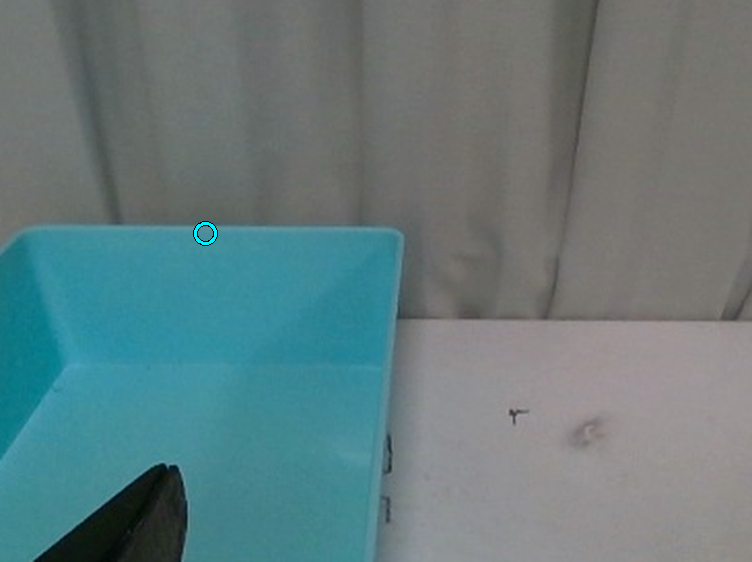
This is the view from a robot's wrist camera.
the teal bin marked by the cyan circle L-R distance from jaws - 0.147 meters left
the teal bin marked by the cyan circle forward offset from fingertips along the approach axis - 0.383 meters
